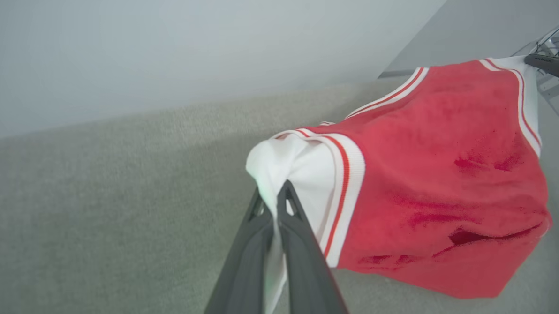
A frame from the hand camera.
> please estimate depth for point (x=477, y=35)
535mm
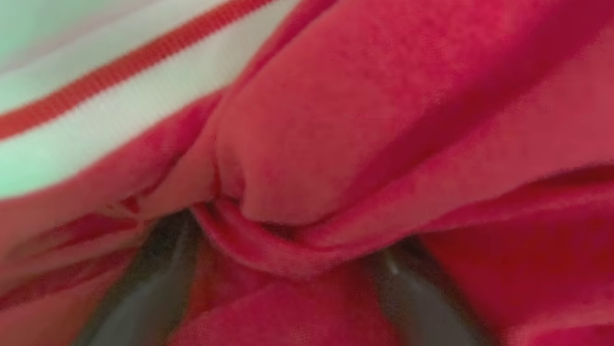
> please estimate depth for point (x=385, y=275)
85mm
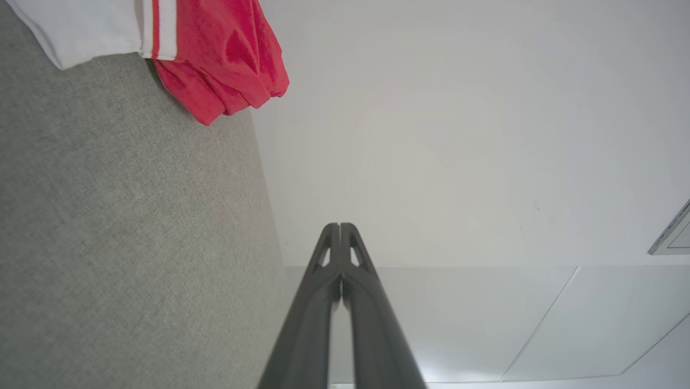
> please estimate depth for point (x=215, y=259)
249mm
